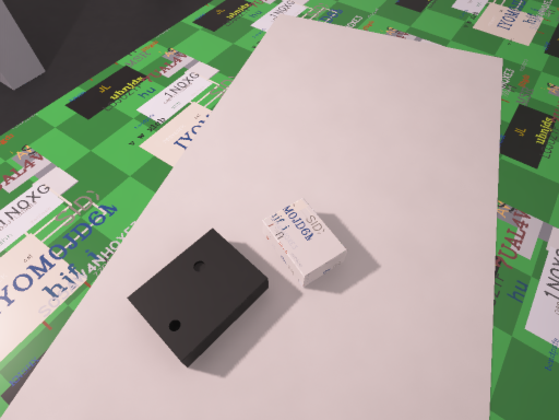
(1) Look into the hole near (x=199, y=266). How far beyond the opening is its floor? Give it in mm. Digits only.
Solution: 3
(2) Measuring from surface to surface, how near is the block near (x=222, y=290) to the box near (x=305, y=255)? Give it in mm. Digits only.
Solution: 23
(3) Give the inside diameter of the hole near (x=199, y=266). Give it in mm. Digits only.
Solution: 9
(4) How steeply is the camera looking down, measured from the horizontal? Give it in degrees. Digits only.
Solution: 56
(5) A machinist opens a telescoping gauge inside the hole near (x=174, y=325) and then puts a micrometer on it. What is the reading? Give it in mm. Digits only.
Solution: 8
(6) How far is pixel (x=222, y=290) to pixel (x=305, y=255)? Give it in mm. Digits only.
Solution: 68
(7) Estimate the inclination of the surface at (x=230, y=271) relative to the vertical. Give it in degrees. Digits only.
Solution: 90
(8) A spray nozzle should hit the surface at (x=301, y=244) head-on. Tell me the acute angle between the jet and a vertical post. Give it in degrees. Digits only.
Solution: 0
